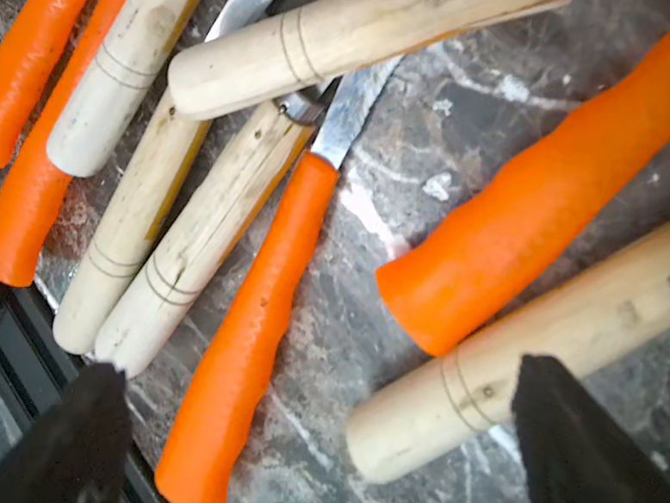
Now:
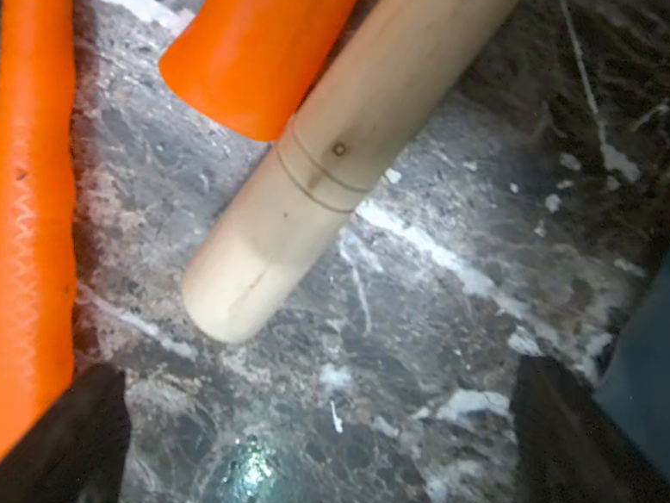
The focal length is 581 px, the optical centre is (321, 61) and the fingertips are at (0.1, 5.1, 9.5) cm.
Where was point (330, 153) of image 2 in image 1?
[480, 391]
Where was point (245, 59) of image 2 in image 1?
[438, 302]
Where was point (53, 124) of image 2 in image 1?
[292, 277]
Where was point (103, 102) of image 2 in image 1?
[324, 268]
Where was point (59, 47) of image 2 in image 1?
[312, 229]
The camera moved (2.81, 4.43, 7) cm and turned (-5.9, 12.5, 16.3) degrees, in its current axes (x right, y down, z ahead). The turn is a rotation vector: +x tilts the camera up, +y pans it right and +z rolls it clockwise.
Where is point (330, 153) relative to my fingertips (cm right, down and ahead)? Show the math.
In image 1: (480, 391)
Lens distortion: small, but non-square pixels can throw off triangulation
Estimated depth: about 12.1 cm
Right of the camera = (x - centre x) * depth / focal length = (330 - 321) * 12.1 / 581 = 0.2 cm
Down from the camera = (y - centre y) * depth / focal length = (153 - 61) * 12.1 / 581 = 1.9 cm
Offset = (right, down, depth) - fingertips = (0.2, 1.9, 12.1) - (0.1, 5.1, 9.5) = (0.1, -3.2, 2.6) cm
If I closed now, would that point be between the fingertips? no
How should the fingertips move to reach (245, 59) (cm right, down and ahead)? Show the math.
In image 1: (438, 302)
Lens distortion: small, but non-square pixels can throw off triangulation
Estimated depth: about 12.2 cm
Right of the camera = (x - centre x) * depth / focal length = (245 - 321) * 12.2 / 581 = -1.6 cm
Down from the camera = (y - centre y) * depth / focal length = (59 - 61) * 12.2 / 581 = 0.0 cm
Offset = (right, down, depth) - fingertips = (-1.6, 0.0, 12.2) - (0.1, 5.1, 9.5) = (-1.7, -5.1, 2.7) cm
If I closed now, would that point be between the fingertips? no
